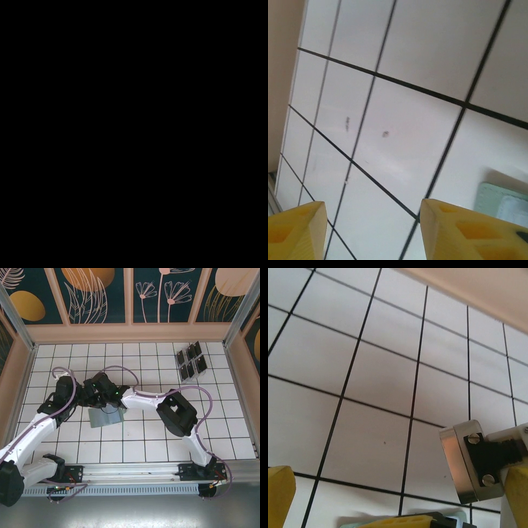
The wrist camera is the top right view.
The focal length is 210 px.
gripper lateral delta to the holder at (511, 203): right: 8.5 centimeters
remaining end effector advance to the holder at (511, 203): 2.7 centimeters
